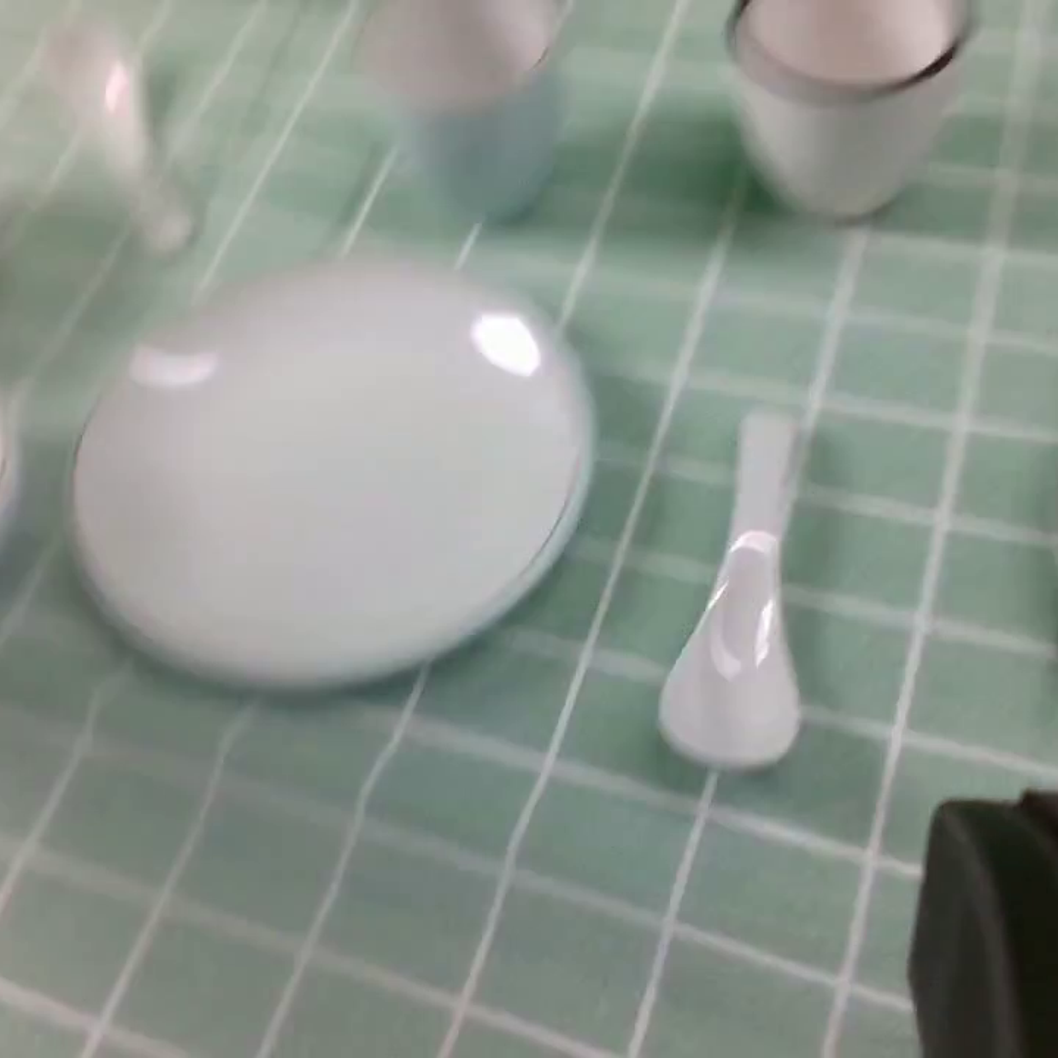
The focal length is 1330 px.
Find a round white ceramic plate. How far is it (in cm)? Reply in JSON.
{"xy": [338, 438], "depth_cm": 46.7}
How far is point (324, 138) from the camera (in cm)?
56.5
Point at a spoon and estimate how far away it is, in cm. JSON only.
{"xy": [731, 692], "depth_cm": 39.2}
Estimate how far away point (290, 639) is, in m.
0.422
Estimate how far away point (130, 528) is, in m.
0.453
